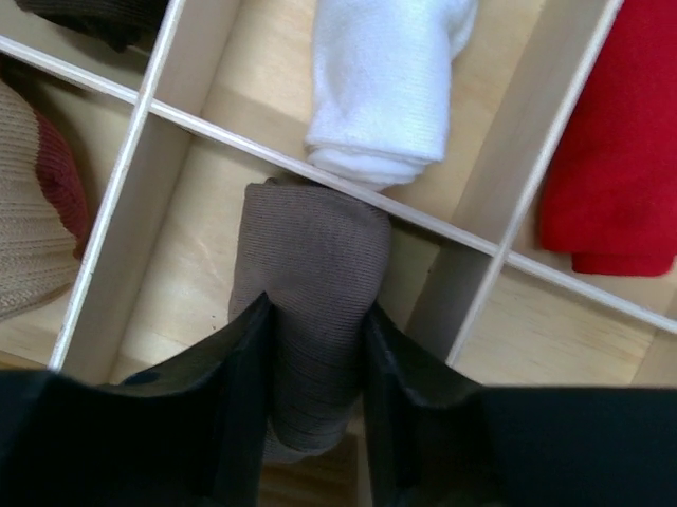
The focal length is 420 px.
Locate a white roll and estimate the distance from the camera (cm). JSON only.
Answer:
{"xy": [385, 83], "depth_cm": 11.5}

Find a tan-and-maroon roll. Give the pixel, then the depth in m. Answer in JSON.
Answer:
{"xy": [32, 211], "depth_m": 0.123}

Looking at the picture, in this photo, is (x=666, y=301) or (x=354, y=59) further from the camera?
(x=666, y=301)

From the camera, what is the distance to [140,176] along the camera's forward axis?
122 mm

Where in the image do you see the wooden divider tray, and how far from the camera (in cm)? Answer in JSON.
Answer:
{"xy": [127, 169], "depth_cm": 11.2}

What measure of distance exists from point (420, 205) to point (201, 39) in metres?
0.096

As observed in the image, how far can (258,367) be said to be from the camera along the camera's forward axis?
9.6 cm

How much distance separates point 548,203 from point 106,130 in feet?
0.551

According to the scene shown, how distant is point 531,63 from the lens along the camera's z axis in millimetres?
148

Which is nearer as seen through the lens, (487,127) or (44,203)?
(44,203)

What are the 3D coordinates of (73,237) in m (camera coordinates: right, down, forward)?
(-0.088, -0.006, 0.136)

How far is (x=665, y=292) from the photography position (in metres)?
0.180

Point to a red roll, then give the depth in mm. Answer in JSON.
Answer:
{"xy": [625, 158], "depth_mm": 130}

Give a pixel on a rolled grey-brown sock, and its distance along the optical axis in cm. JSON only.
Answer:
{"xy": [312, 264], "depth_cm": 12.2}

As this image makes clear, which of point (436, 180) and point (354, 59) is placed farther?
point (436, 180)

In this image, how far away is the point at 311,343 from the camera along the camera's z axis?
4.82 inches

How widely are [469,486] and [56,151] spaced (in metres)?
0.153

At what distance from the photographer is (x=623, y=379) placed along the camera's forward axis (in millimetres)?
184

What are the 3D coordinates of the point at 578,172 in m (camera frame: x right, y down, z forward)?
(0.084, -0.029, 0.143)

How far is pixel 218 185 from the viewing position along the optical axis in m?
0.159

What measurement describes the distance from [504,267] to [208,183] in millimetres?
124

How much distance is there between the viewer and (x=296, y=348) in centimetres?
12.4
